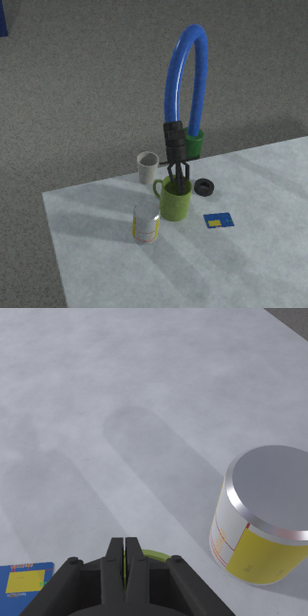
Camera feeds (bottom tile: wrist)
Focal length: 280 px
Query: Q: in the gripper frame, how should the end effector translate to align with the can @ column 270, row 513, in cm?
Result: 8.9 to the right; 2.0 up
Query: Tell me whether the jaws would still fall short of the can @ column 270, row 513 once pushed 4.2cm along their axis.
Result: no
